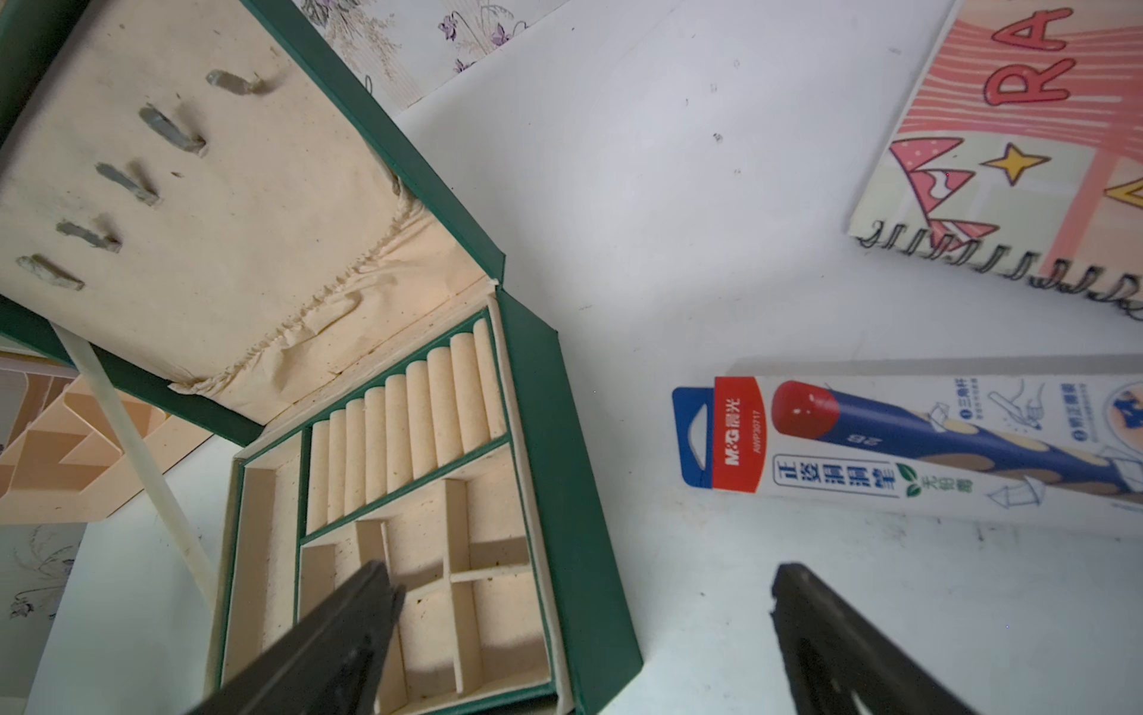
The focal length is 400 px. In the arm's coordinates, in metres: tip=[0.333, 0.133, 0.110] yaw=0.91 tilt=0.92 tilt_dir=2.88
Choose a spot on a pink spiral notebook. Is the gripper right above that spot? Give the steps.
Pink spiral notebook: pixel (1006, 187)
Going straight down, the gripper lands at: (682, 553)
Offset right in the image ≈ 0.144 m
Offset up in the image ≈ 0.133 m
Image right, in the arm's axes = (cos(yaw), sin(yaw)) = (cos(0.91), sin(0.91)) = (0.614, 0.790)
Image up, in the arm's axes = (-sin(yaw), cos(yaw)) = (-0.790, 0.614)
Move = offset right × image right + offset up × image up = 0.144 × (0.614, 0.790) + 0.133 × (-0.790, 0.614) = (-0.017, 0.195) m
New position = tip + move = (0.333, 0.133) + (-0.017, 0.195) = (0.316, 0.328) m
Distance to move = √((-0.017)² + 0.195²) = 0.196 m
Lined up (within 0.02 m)? 0.196 ≥ 0.02, so no
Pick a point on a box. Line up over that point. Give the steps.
Box: pixel (275, 259)
Going straight down, the gripper lands at: (682, 553)
Offset right in the image ≈ -0.179 m
Offset up in the image ≈ 0.132 m
Image right, in the arm's axes = (cos(yaw), sin(yaw)) = (cos(0.91), sin(0.91)) = (0.614, 0.790)
Image up, in the arm's axes = (-sin(yaw), cos(yaw)) = (-0.790, 0.614)
Move = offset right × image right + offset up × image up = -0.179 × (0.614, 0.790) + 0.132 × (-0.790, 0.614) = (-0.214, -0.060) m
New position = tip + move = (0.333, 0.133) + (-0.214, -0.060) = (0.119, 0.073) m
Distance to move = √((-0.214)² + (-0.060)²) = 0.222 m
Lined up before the move (within 0.02 m)? 0.222 ≥ 0.02, so no
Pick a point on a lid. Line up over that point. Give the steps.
Lid: pixel (224, 239)
Going straight down, the gripper lands at: (682, 553)
Offset right in the image ≈ -0.191 m
Offset up in the image ≈ 0.135 m
Image right, in the arm's axes = (cos(yaw), sin(yaw)) = (cos(0.91), sin(0.91)) = (0.614, 0.790)
Image up, in the arm's axes = (-sin(yaw), cos(yaw)) = (-0.790, 0.614)
Move = offset right × image right + offset up × image up = -0.191 × (0.614, 0.790) + 0.135 × (-0.790, 0.614) = (-0.224, -0.068) m
New position = tip + move = (0.333, 0.133) + (-0.224, -0.068) = (0.109, 0.065) m
Distance to move = √((-0.224)² + (-0.068)²) = 0.234 m
Lined up before the move (within 0.02 m)? 0.234 ≥ 0.02, so no
